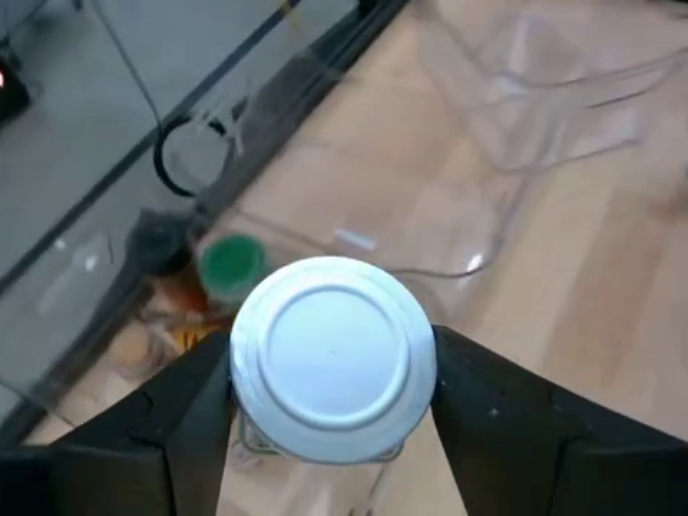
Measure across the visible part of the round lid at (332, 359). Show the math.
Physical size ≈ 4.2 cm
Endpoints: (332, 257), (332, 463)
Size in pixels = 463 - 257 = 206 px
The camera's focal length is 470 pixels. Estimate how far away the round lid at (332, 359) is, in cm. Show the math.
Distance from the camera = focal length * physical size / size in pixels = 470 * 4.2 / 206 = 9.6 cm
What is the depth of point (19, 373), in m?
0.39
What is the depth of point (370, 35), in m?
0.56
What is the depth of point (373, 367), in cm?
9.2
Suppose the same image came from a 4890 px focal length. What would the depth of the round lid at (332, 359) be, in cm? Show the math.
Distance from the camera = focal length * physical size / size in pixels = 4890 * 4.2 / 206 = 99.7 cm
